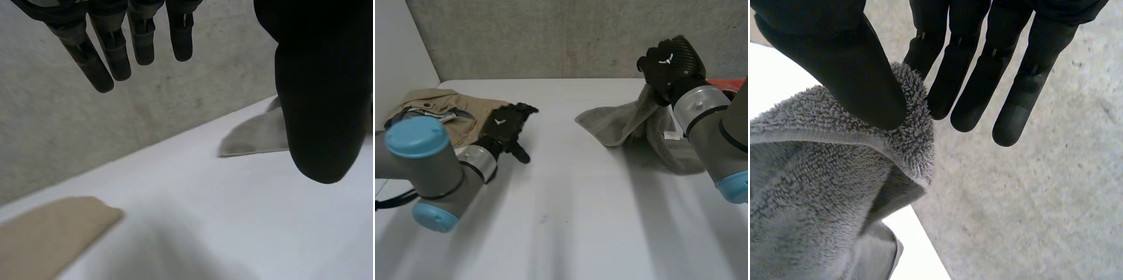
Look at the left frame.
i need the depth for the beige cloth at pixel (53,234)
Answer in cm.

26.0cm

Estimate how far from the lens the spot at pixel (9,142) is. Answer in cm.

50.2cm

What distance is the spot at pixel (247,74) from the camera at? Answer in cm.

79.6cm

